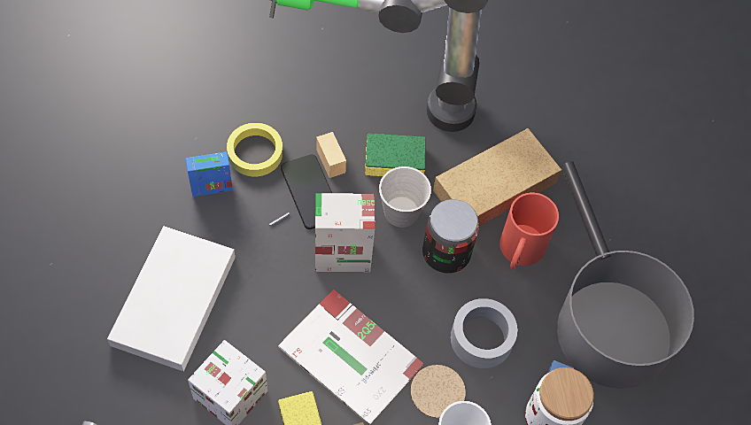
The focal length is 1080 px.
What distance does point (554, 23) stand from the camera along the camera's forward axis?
213.7 centimetres

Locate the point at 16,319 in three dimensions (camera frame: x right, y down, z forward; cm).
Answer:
(-59.3, 17.6, 178.4)

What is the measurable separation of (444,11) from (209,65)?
47.5 cm

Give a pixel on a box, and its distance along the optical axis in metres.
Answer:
(344, 232), 1.725 metres

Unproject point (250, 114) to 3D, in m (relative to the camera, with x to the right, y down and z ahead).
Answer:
(-0.232, -0.181, 1.999)

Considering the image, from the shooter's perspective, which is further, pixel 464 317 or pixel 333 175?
pixel 333 175

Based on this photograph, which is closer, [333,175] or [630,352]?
[630,352]

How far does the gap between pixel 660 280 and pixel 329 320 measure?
555mm

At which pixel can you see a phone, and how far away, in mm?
[305, 185], 1923 mm

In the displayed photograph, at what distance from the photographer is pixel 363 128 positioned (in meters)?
1.996

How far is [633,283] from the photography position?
1.852 metres

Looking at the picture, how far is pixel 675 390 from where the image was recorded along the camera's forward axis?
1.782 m

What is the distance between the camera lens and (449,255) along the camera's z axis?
179.7 cm

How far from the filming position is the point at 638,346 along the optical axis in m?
1.812

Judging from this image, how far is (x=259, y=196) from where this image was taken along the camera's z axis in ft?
6.291

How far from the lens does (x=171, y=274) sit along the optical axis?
1.801 m

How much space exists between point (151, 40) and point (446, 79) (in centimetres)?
59.0

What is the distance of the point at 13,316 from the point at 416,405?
2.231ft
